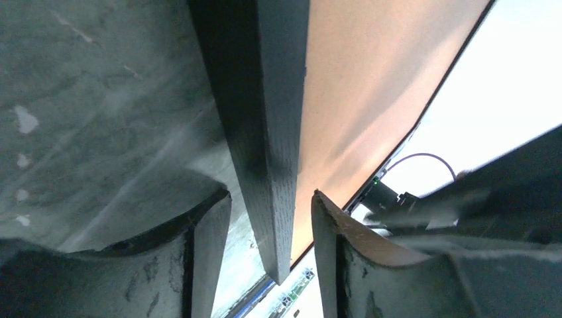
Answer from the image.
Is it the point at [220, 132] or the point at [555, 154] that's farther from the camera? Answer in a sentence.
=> The point at [555, 154], it's more distant.
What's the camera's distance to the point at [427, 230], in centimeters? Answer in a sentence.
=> I'd estimate 16.7 cm.
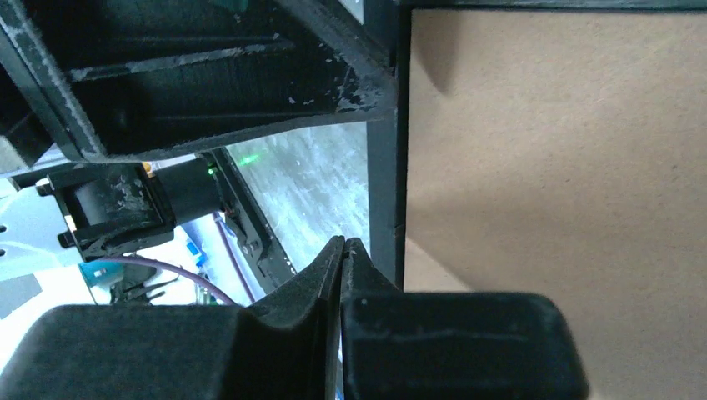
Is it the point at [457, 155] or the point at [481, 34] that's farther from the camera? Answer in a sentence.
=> The point at [457, 155], it's more distant.
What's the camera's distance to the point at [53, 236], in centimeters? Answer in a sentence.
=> I'd estimate 28.8 cm.
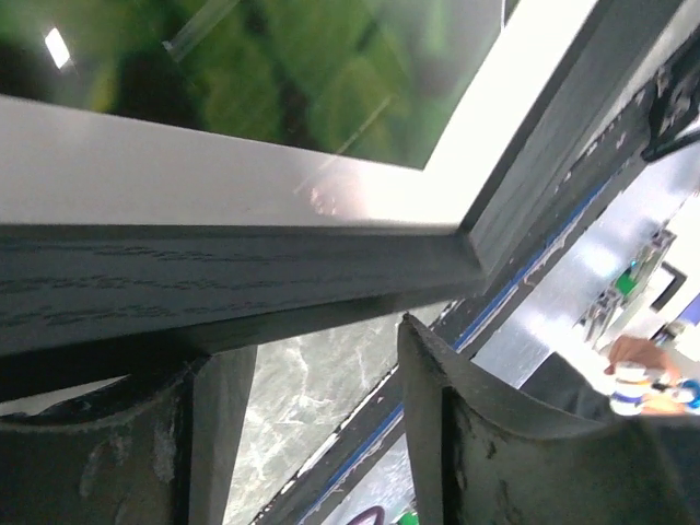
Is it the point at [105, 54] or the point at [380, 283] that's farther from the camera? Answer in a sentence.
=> The point at [380, 283], it's more distant.
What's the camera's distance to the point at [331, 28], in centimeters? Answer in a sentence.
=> I'd estimate 11.2 cm.
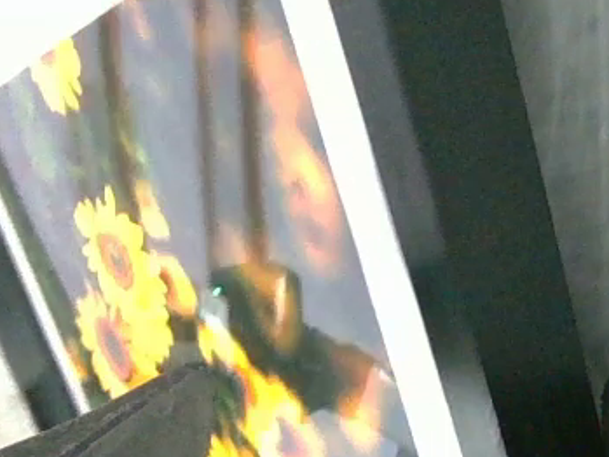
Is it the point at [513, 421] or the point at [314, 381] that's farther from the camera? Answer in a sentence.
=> The point at [314, 381], it's more distant.
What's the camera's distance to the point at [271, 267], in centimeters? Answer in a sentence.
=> I'd estimate 19.4 cm.
